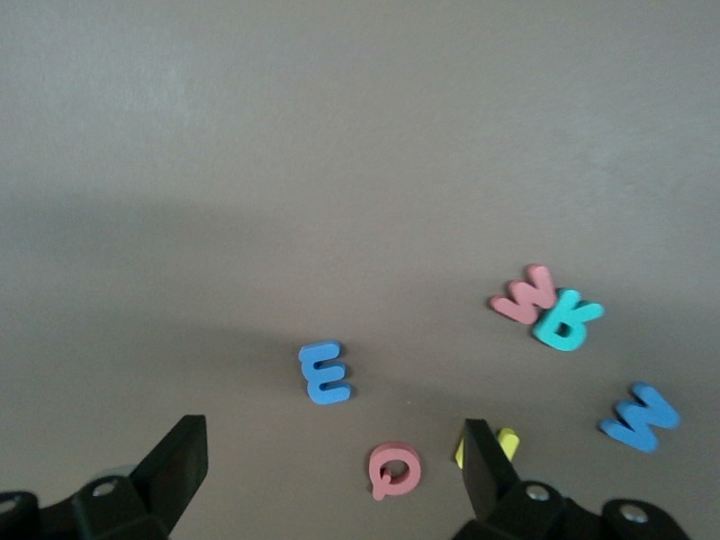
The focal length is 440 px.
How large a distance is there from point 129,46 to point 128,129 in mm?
43

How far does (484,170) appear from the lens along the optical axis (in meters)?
0.240

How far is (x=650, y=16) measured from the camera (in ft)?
0.737

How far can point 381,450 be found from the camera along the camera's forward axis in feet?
0.877

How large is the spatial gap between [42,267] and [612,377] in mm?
346

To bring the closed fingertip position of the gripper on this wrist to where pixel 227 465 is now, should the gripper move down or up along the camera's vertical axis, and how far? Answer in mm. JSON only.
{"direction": "down", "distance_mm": 59}

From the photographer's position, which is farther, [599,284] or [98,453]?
[98,453]

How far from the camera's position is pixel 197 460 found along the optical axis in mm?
142

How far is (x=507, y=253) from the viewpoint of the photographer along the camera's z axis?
0.249 meters

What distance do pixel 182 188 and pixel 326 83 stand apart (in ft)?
0.322

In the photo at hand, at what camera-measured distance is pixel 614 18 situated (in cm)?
22.5

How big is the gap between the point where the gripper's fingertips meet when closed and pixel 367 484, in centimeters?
13.5

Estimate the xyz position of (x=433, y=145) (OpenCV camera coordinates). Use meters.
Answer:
(0.038, -0.070, 0.238)

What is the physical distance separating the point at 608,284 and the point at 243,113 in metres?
0.227

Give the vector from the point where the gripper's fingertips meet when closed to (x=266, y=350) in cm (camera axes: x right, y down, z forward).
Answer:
(-4.8, -1.7, 9.7)

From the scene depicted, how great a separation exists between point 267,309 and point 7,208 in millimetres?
158

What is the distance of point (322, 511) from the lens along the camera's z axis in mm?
282

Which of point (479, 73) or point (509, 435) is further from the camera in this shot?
point (509, 435)

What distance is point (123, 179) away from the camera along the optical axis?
24.3 centimetres

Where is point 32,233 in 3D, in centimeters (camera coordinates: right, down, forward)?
(-19.1, -2.4, 24.9)

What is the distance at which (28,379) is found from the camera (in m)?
0.266

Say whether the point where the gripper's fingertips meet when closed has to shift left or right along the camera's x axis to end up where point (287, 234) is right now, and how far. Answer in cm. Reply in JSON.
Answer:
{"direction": "left", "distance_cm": 3.3}

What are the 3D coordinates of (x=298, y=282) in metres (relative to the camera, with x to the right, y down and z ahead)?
(-0.037, 0.005, 0.253)

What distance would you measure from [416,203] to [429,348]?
0.086 meters
